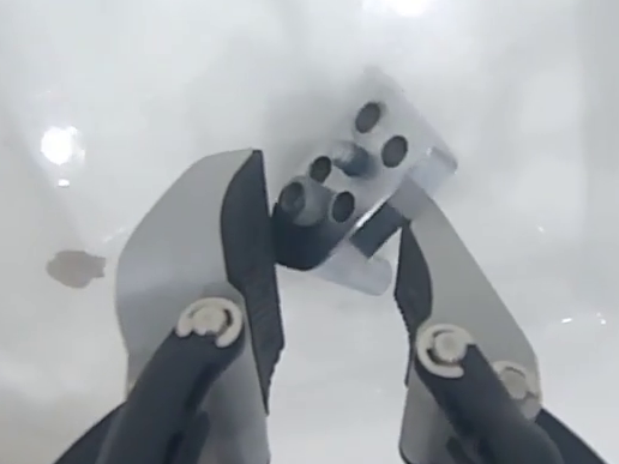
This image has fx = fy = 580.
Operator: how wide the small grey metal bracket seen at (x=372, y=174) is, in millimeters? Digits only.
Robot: 29
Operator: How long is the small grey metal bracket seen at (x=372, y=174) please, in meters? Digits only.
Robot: 0.044
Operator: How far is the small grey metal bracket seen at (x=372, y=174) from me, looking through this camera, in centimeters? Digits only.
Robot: 13.0
